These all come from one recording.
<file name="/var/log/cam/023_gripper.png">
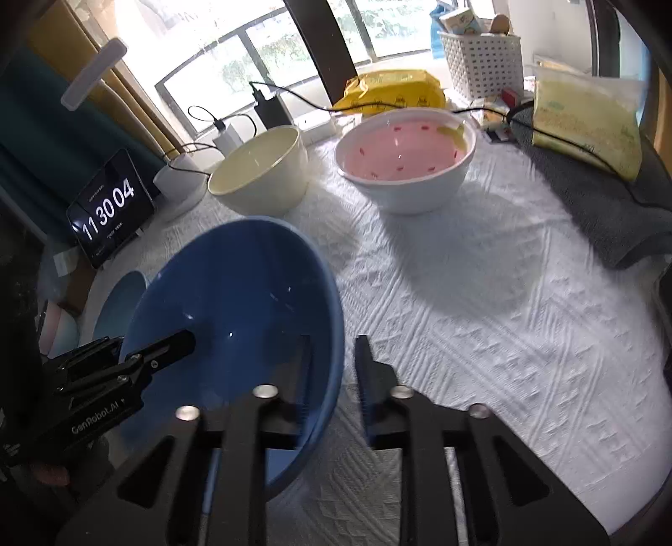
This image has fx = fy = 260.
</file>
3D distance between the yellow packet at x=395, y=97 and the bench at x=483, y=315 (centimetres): 27.2
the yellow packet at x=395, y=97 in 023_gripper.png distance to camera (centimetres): 25.9
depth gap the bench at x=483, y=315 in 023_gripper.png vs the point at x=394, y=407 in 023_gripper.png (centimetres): 7.3
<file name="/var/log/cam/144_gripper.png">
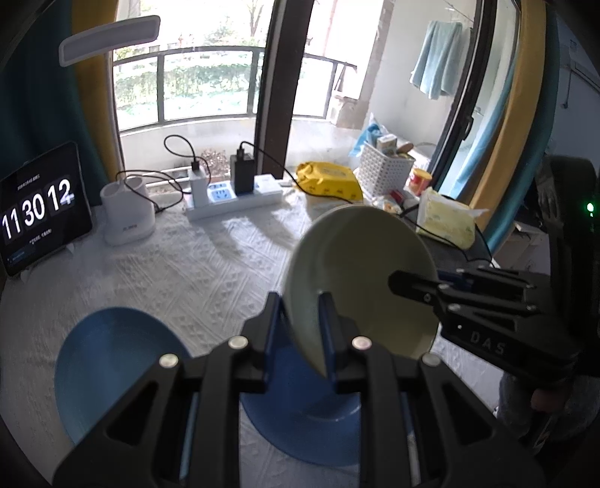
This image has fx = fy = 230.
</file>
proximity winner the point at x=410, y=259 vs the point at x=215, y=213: point at x=410, y=259
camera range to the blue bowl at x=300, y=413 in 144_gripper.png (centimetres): 18.1
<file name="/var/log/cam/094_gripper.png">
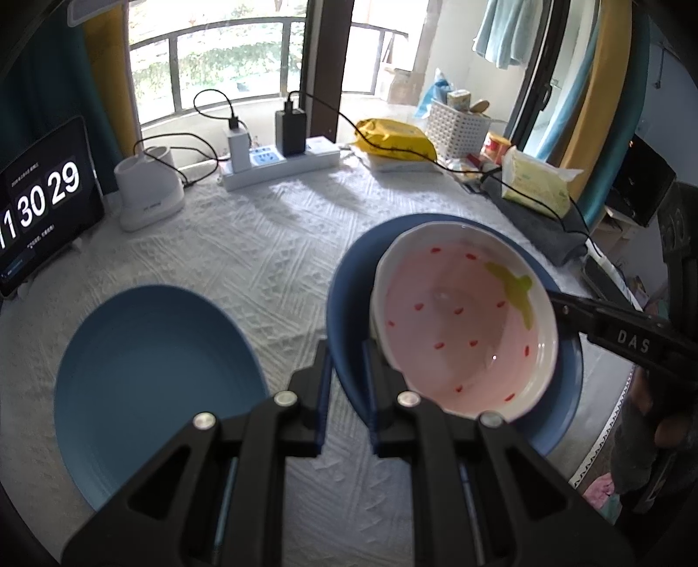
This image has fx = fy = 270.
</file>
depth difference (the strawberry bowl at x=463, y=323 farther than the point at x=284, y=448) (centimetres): 11.1
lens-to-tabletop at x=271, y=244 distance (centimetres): 27.6
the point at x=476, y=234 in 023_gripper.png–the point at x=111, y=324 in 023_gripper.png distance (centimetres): 45.4
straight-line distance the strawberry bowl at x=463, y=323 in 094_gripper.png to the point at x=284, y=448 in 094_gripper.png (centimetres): 15.1
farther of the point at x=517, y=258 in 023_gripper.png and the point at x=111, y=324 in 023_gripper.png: point at x=111, y=324 in 023_gripper.png
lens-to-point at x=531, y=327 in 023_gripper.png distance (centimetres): 12.7
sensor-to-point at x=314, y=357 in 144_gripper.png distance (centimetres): 10.4
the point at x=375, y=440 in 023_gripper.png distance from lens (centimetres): 6.5
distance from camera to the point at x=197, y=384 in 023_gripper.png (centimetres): 16.6
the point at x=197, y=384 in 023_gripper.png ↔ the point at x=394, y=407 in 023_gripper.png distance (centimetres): 15.9
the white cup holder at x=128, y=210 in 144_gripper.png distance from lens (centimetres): 31.0
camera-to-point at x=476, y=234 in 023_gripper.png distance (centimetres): 17.8
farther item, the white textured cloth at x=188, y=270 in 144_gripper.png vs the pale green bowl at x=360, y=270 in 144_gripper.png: white textured cloth
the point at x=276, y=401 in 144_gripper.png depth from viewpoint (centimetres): 18.6
